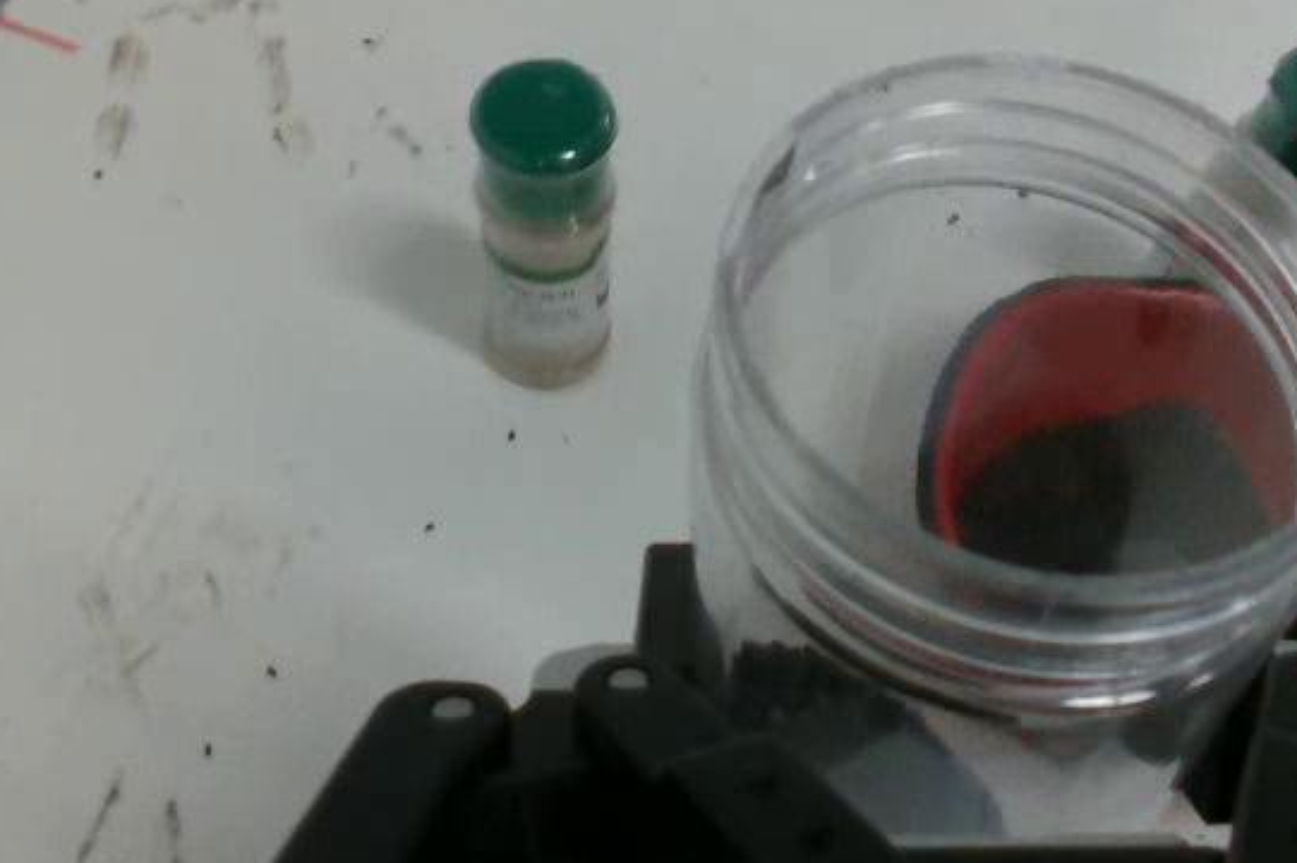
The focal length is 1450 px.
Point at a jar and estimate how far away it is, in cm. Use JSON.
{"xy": [540, 118], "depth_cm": 36.2}
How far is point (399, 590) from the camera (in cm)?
40.7
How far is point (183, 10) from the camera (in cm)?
50.5
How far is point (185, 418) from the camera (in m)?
0.429
